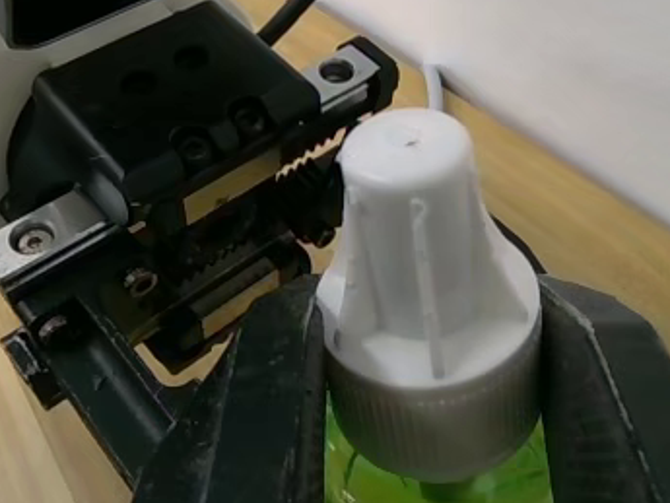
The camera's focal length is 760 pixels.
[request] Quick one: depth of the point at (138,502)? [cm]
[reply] The point at (138,502) sits about 6.5 centimetres away.
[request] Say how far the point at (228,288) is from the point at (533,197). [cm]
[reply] About 20.7 centimetres, straight-line.
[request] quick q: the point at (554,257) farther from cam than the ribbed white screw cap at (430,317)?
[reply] yes
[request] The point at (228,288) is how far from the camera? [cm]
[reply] Approximately 14.7 centimetres.
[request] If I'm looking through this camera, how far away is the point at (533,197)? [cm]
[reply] I'd estimate 32.3 centimetres.
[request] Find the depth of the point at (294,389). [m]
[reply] Around 0.073 metres.
